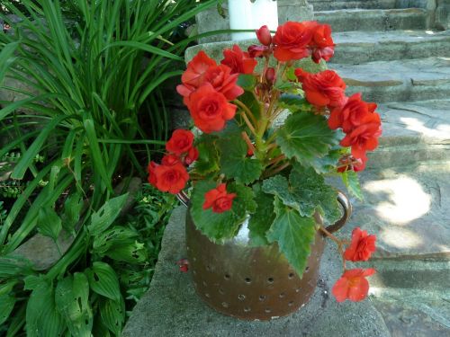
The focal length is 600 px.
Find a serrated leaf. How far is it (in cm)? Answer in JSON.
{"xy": [292, 235], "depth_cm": 95.9}
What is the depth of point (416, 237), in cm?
151.4
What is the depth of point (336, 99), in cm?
92.8
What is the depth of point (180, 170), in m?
0.977
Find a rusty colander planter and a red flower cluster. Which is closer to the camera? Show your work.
Rusty colander planter: at (252, 273), depth ≈ 103.0 cm
Red flower cluster: at (214, 87), depth ≈ 89.5 cm
Compare the depths: 89.5 < 103.0
Closer to the camera: red flower cluster
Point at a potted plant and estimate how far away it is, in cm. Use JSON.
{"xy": [267, 172], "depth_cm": 105.0}
